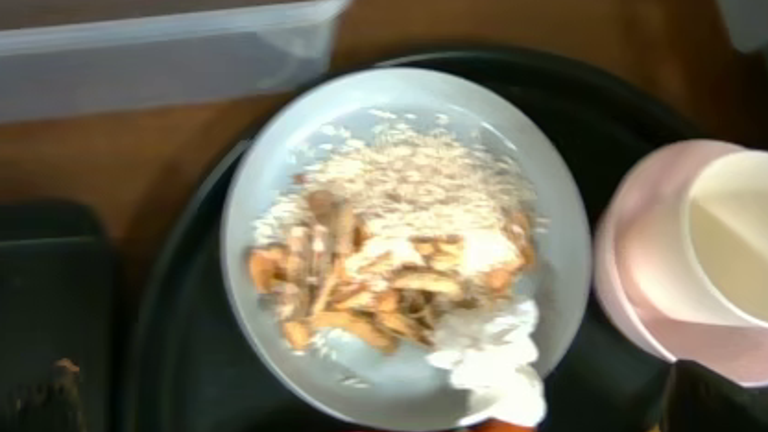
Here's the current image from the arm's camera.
- What advance is still needed to bring the fingertips level with the large round black tray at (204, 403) (m)? Answer in JSON.
- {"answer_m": 0.141}
- how far till the fingertips are even with the pinkish-white bowl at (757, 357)
(Unit: m) Answer in JSON.
- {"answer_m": 0.153}
- For alignment with the pinkish-white bowl, would you move the gripper left or right? Answer in JSON.
- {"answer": "right"}
